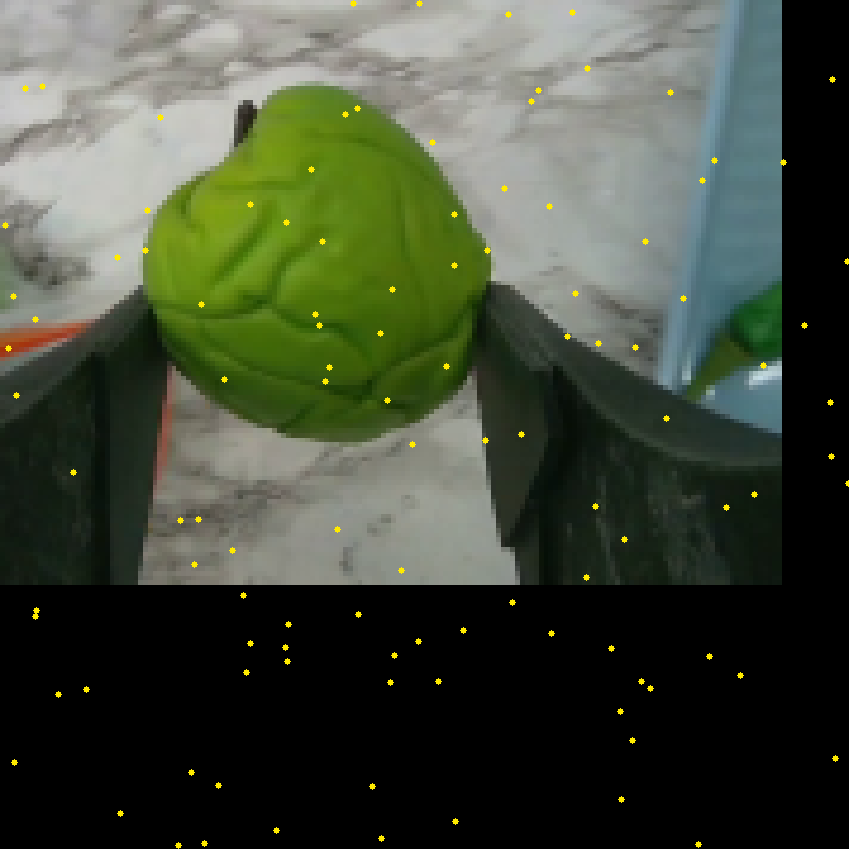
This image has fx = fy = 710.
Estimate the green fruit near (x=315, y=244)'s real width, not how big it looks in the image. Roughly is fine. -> About 6 cm
